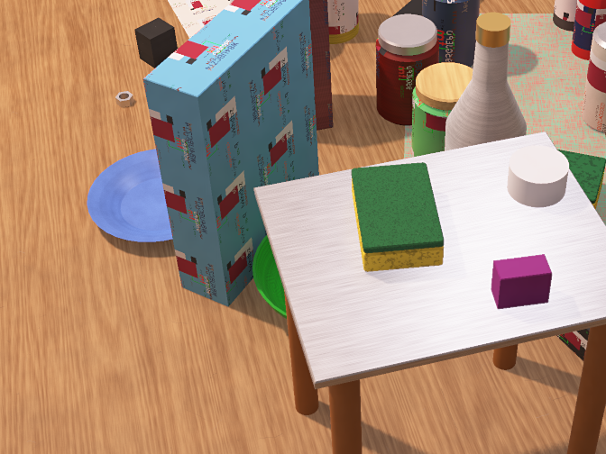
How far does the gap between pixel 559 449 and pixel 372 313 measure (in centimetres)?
32.0

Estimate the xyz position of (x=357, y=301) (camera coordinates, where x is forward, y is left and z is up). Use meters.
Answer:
(0.794, -0.039, -0.053)

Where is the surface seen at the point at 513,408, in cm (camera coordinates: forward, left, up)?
(104.3, -19.7, -17.0)

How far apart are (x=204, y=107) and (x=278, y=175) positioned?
187mm

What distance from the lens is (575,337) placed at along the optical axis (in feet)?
3.519

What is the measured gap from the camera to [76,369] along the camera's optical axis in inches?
43.60

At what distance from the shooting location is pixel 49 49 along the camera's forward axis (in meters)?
1.521

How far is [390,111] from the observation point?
1.344m

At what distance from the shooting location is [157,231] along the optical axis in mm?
1236

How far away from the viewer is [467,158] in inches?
35.46

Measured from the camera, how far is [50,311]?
116.7 centimetres

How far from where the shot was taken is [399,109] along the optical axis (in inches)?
52.56

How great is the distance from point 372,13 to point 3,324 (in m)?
0.685

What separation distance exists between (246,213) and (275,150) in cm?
7.1

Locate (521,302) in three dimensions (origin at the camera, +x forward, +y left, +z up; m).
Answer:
(0.778, -0.153, -0.053)

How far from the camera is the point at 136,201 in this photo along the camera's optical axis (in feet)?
4.196
